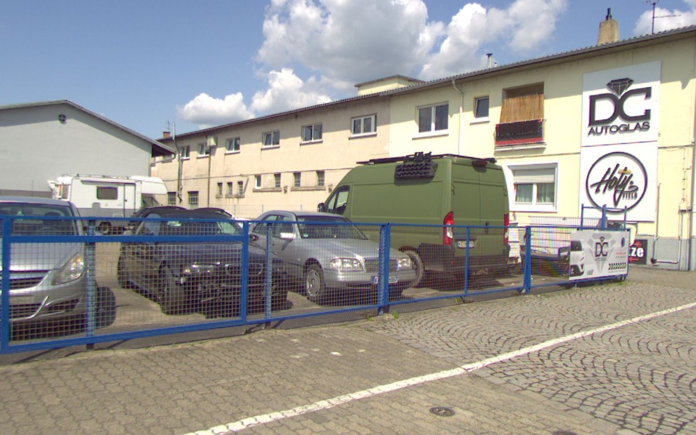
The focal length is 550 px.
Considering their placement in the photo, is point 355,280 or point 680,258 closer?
point 355,280

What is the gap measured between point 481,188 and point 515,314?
3360 mm

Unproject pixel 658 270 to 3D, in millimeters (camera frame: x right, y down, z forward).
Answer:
(9335, 1542, 16787)

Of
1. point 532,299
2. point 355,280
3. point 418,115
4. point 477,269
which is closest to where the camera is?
point 355,280

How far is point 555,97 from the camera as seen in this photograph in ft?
67.8

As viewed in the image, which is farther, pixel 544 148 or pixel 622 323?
pixel 544 148

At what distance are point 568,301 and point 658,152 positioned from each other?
36.4 ft

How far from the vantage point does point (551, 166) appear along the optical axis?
2096 cm

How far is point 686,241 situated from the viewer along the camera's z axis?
1743 cm

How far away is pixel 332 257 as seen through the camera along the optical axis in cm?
837

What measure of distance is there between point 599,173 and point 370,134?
38.2 feet

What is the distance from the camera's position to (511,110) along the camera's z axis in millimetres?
21760

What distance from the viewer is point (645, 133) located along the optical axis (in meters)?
18.3

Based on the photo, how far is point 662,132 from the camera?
18.0m

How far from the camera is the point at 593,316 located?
8216 mm

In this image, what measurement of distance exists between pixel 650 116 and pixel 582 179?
289 cm

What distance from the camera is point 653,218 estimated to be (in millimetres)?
18152

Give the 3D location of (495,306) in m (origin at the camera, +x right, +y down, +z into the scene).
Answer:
(2.31, 1.35, 8.65)

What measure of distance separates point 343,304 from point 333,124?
22692 mm

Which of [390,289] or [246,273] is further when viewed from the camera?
[390,289]

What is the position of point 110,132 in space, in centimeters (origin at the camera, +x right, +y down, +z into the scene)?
(-1452, -503, 3281)

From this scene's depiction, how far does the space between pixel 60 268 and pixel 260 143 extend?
30.3 meters

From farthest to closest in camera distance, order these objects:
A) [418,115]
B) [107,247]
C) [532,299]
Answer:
[418,115] > [532,299] > [107,247]
